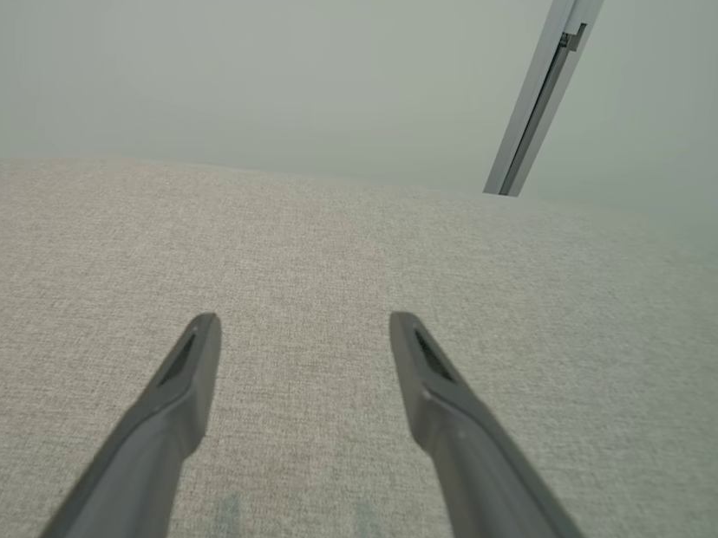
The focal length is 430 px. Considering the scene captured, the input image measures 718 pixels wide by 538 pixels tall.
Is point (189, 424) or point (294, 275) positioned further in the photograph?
point (294, 275)

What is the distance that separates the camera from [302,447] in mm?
163

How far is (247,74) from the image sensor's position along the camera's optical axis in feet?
1.979

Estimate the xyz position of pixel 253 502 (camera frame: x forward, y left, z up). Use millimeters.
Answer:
(144, 37, -83)

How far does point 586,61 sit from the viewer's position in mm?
651

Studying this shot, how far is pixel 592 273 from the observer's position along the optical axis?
0.308 metres

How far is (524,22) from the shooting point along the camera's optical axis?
0.604 meters

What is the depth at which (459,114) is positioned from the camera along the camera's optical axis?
0.666m

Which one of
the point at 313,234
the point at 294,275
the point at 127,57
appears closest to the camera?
the point at 294,275

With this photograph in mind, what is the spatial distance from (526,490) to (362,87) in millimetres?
639

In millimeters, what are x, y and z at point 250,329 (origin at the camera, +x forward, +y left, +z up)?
(209, 55, -31)

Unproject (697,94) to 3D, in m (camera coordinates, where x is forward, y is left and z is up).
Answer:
(0.677, -0.501, 0.258)

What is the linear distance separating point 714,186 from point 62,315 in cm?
94.4

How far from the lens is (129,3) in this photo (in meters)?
0.538

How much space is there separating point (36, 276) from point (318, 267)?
161 mm

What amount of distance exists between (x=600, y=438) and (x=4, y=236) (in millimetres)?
351

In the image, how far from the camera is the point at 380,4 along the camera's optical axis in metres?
0.573

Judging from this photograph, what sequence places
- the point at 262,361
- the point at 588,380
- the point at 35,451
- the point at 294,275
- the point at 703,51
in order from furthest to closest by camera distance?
1. the point at 703,51
2. the point at 294,275
3. the point at 588,380
4. the point at 262,361
5. the point at 35,451

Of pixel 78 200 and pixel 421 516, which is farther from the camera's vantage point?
pixel 78 200

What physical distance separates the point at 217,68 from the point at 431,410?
0.638 metres

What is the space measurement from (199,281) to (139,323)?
4.3cm

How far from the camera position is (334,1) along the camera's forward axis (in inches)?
22.23

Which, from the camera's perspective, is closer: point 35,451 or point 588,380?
point 35,451
